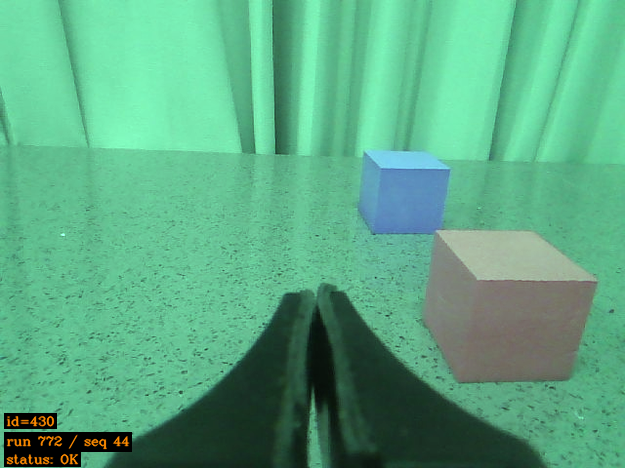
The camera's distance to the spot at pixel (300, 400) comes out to 7.7 centimeters.
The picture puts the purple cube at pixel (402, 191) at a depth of 40.1 centimeters.
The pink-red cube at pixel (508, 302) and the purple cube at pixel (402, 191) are 18.5 centimeters apart.
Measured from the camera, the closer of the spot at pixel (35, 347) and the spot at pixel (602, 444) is the spot at pixel (602, 444).
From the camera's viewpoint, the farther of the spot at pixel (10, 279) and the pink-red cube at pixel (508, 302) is the spot at pixel (10, 279).
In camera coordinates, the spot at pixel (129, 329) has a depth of 26.9 centimeters.
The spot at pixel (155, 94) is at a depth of 61.8 centimeters.
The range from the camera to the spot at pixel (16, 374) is 23.0 centimeters.
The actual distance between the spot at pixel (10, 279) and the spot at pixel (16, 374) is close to 10.3 centimeters.
